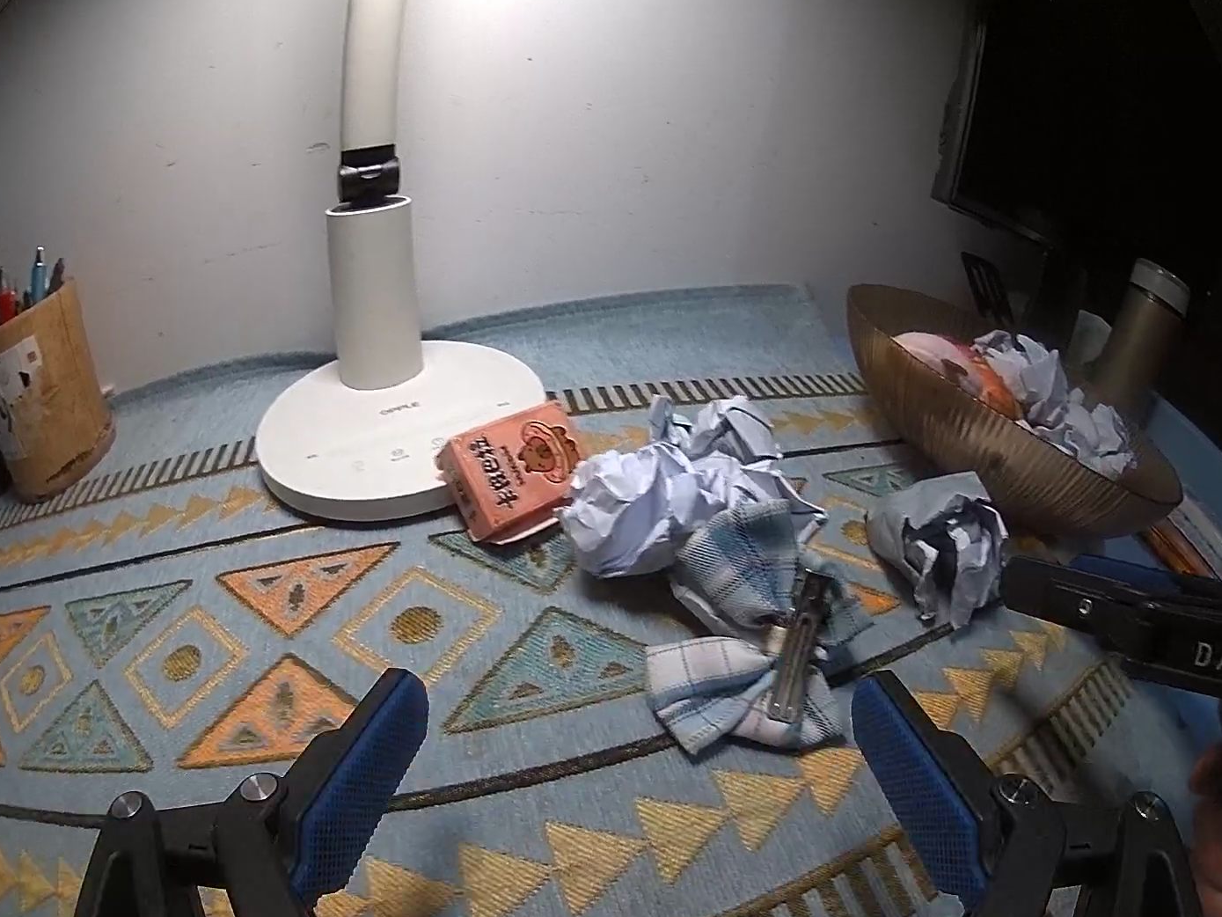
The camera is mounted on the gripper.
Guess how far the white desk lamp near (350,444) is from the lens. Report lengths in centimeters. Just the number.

22.7

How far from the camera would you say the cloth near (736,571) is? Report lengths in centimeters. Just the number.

17.0

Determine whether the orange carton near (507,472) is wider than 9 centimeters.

no

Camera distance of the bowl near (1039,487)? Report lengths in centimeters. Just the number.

20.3

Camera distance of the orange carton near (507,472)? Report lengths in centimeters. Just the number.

20.8

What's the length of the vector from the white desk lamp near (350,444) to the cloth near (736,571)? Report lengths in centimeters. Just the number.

18.3

